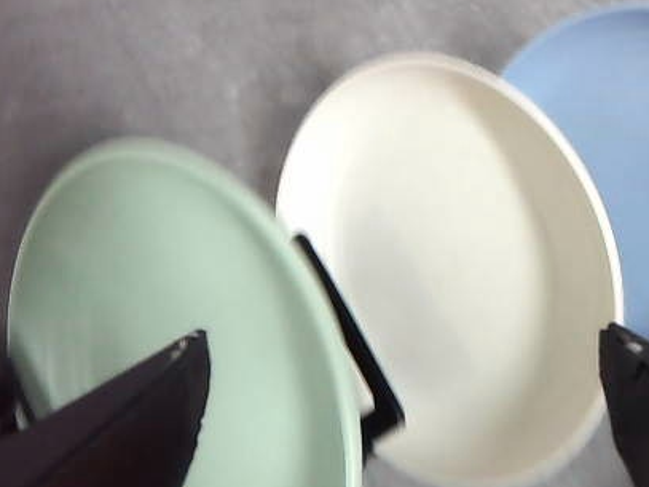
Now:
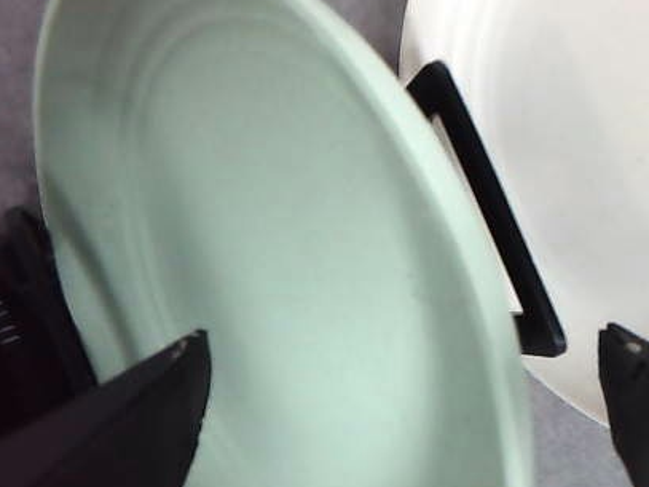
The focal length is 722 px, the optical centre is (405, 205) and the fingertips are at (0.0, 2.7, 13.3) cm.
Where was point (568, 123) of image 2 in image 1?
[393, 268]
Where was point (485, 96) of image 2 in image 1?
[337, 258]
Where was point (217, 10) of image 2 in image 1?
[161, 200]
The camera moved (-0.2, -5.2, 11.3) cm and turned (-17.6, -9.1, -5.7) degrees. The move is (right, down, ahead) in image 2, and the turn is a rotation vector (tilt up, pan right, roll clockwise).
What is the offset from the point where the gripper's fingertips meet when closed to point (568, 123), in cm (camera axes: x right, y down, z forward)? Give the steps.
In image 1: (393, 268)
Lens distortion: small
Corrected for the turn = (393, 268) rotated by (17.6, 9.1, 5.7) degrees = (515, 47)
Parallax in y = 47 - 123 = -76 px
Pixels from centre = 47 - 205 = -158 px
Depth = (focal length × move down - pixels from centre × move ahead) / parallax = (722 × (-5.2) - (-158) × 11.3) / (-76) = (-3754.4 - (-1785.4)) / (-76) = -1969 / (-76) = 25.9 cm
Right of the camera = (x - centre x) × depth / focal length = (568 - 405) × 25.9 / 722 = 5.8 cm
Down from the camera = (y - centre y) × depth / focal length = (123 - 205) × 25.9 / 722 = -2.9 cm
Offset = (right, down, depth) - fingertips = (5.8, -2.9, 25.9) - (0.0, 2.7, 13.3) = (5.8, -5.6, 12.6) cm
Between the fingers? no
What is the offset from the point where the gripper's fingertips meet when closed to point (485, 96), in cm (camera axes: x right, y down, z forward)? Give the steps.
In image 1: (337, 258)
Lens distortion: small
Corrected for the turn = (337, 258) rotated by (17.6, 9.1, 5.7) degrees = (459, 32)
Parallax in y = 32 - 96 = -64 px
Pixels from centre = 32 - 205 = -173 px
Depth = (focal length × move down - pixels from centre × move ahead) / parallax = (722 × (-5.2) - (-173) × 11.3) / (-64) = (-3754.4 - (-1954.9)) / (-64) = -1799.5 / (-64) = 28.1 cm
Right of the camera = (x - centre x) × depth / focal length = (485 - 405) × 28.1 / 722 = 3.1 cm
Down from the camera = (y - centre y) × depth / focal length = (96 - 205) × 28.1 / 722 = -4.2 cm
Offset = (right, down, depth) - fingertips = (3.1, -4.2, 28.1) - (0.0, 2.7, 13.3) = (3.1, -6.9, 14.8) cm
Between the fingers? no
